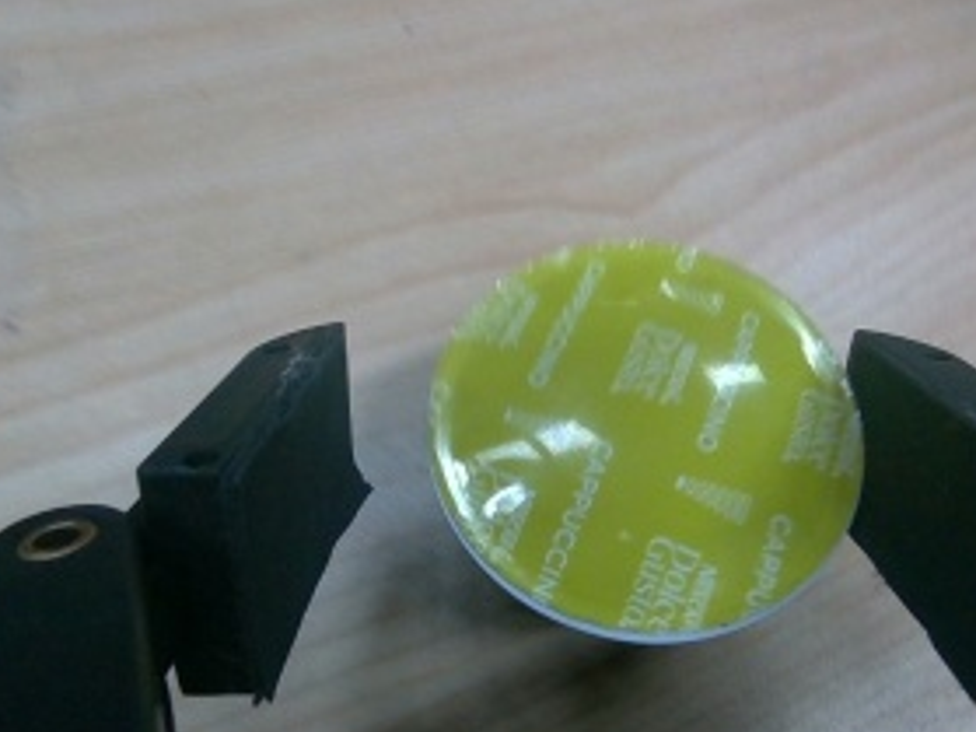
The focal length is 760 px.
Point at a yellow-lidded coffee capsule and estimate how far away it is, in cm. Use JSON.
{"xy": [652, 450], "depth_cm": 8.6}
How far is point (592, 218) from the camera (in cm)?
15.4
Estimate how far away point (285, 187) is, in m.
0.155
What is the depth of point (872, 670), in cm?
11.4
